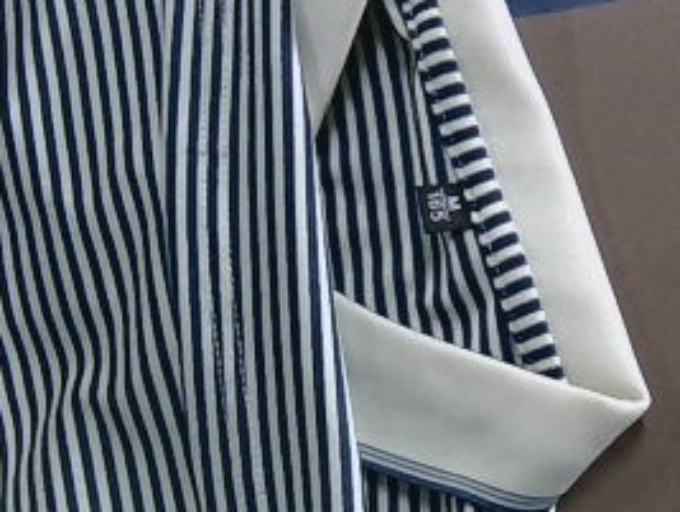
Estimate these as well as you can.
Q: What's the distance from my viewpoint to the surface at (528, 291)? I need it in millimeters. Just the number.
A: 324
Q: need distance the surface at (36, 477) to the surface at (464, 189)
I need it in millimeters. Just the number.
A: 151
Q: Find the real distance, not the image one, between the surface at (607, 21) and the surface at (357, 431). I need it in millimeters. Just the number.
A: 139
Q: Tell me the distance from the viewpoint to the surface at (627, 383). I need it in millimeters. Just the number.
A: 314
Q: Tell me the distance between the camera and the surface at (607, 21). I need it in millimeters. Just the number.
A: 346
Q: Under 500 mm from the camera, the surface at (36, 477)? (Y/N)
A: Y
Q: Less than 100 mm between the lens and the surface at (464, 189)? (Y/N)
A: N
